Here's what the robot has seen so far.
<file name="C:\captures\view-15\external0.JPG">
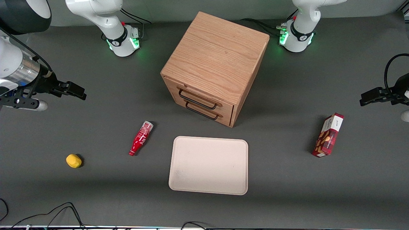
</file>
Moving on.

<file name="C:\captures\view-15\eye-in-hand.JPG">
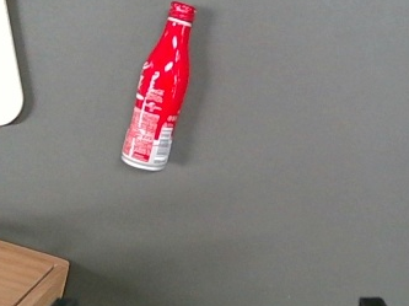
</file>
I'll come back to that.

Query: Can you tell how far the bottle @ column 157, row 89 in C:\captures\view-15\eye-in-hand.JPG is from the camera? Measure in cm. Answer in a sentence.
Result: That's 51.7 cm.
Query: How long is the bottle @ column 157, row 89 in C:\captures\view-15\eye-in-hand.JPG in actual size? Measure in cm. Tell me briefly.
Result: Approximately 19.2 cm.
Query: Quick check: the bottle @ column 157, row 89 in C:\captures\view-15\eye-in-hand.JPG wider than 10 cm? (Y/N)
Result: N
